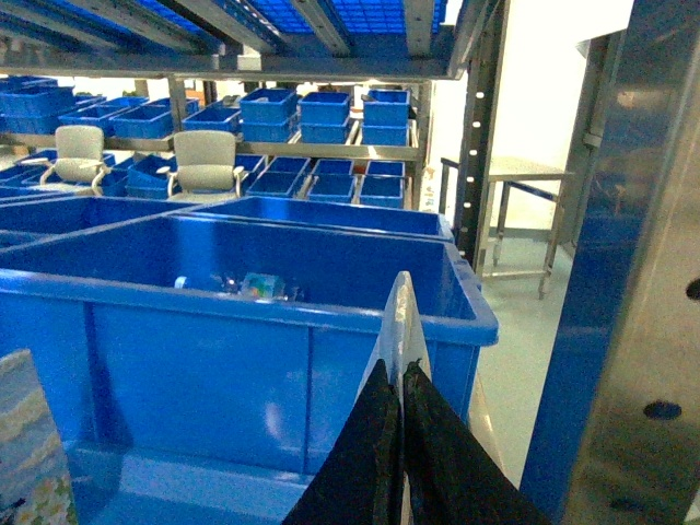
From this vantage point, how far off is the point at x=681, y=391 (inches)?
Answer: Depth: 6.2 in.
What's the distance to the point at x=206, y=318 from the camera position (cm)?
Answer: Somewhere near 34.9 cm.
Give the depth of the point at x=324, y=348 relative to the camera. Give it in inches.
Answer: 13.5 in or so.
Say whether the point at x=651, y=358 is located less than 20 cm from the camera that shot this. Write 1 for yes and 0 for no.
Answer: 1
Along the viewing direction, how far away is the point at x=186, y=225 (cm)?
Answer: Somewhere near 69.3 cm.
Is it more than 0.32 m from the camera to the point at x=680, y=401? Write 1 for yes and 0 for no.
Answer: 0
